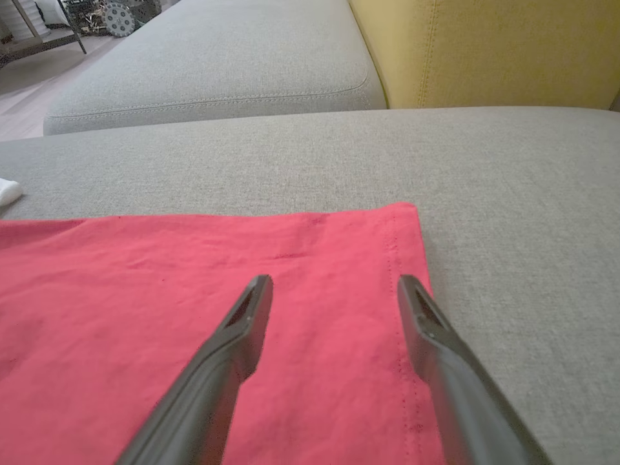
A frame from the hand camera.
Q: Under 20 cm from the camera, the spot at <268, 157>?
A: no
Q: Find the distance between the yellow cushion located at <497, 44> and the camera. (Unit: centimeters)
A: approximately 37.9 cm
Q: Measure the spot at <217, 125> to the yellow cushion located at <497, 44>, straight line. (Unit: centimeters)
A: approximately 34.1 cm
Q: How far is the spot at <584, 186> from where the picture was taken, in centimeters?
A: approximately 20.7 cm
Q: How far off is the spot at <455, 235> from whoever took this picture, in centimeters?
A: approximately 18.1 cm
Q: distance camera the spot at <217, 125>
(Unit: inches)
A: approximately 13.1 in
